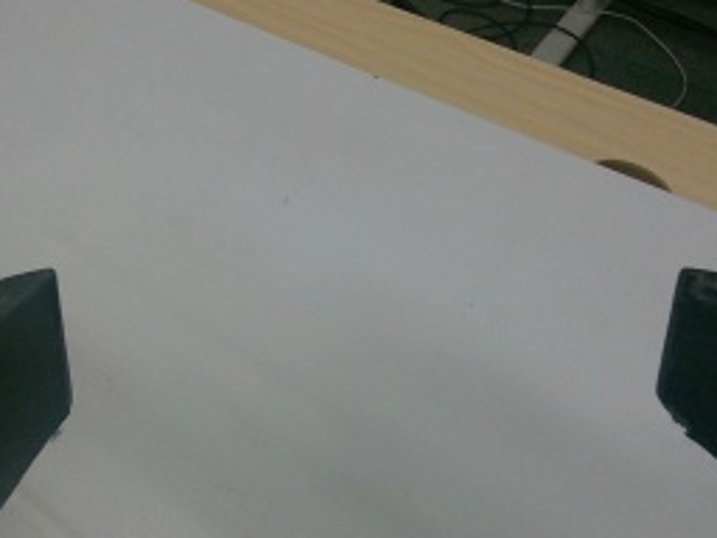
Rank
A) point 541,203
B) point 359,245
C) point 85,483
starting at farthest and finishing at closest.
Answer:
point 541,203, point 359,245, point 85,483

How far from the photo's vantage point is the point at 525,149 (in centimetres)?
31.6

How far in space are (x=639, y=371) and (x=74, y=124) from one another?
0.288m

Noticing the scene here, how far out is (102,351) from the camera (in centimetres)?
23.4

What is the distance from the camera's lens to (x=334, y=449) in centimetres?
22.1

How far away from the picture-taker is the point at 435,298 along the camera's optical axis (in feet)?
0.858

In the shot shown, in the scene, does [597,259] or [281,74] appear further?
[281,74]

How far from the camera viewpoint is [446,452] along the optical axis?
22.5 centimetres

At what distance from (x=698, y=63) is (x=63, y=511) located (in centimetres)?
158.2

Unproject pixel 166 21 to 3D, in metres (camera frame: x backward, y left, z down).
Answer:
(-0.360, 0.118, -0.153)

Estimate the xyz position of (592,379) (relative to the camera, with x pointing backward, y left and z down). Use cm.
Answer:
(-24.6, -9.0, 4.3)

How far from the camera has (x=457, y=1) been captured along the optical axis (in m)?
1.465

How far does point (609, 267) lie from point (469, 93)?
0.147 m

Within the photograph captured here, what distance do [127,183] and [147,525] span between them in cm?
15.8

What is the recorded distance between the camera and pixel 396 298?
0.852ft

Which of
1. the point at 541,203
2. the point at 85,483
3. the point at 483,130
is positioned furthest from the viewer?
the point at 483,130

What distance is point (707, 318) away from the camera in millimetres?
83

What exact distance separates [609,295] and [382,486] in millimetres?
129

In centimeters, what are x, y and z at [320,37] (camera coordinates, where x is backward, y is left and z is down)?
(-39.3, 2.5, -15.1)

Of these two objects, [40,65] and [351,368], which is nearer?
[351,368]

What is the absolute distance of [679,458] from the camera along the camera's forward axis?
9.12 inches

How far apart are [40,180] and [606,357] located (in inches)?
10.42

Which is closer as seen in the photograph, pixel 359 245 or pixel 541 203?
pixel 359 245
